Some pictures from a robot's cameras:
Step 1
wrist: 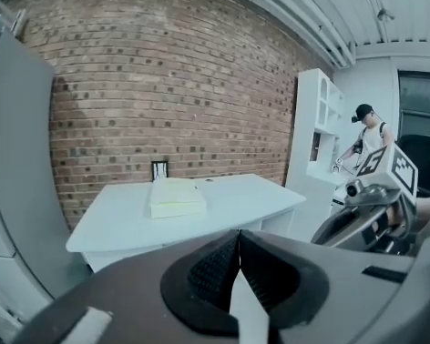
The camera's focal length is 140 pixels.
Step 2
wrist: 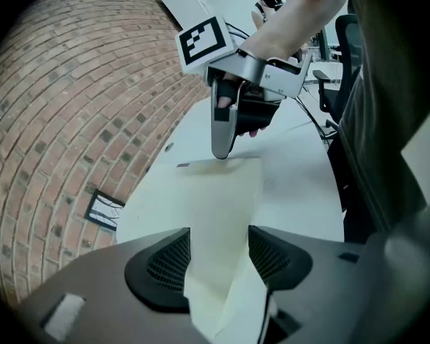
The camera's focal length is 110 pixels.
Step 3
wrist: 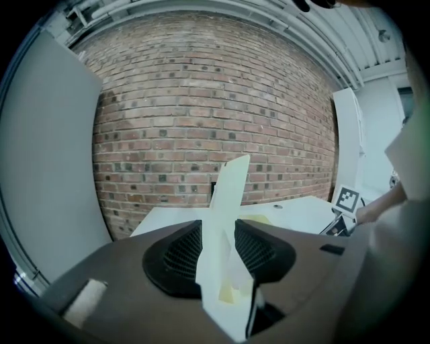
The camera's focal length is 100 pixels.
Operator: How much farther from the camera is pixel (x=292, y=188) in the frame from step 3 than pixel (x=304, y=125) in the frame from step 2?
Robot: 0.449 meters
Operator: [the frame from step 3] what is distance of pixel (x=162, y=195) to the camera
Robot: 0.512 meters
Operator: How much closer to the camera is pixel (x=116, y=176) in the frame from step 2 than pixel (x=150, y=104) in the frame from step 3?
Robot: 0.076 meters
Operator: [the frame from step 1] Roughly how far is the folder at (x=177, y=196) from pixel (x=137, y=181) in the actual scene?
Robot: 0.483 meters
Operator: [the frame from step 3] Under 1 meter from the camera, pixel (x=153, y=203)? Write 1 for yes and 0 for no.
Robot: 1
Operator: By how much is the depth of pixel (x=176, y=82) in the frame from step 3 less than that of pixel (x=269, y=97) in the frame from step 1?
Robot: 0.740 meters
